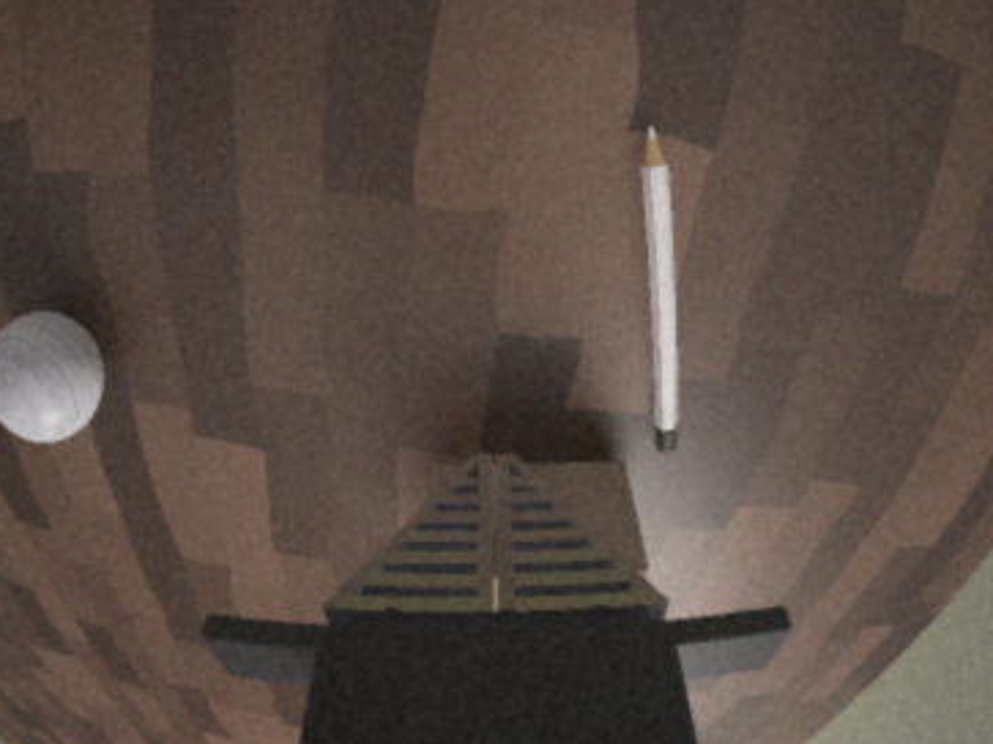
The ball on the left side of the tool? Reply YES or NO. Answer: YES
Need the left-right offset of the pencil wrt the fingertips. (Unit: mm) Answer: 51 mm right
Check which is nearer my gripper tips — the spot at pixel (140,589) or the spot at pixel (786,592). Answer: the spot at pixel (786,592)
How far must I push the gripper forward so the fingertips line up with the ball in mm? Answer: approximately 26 mm
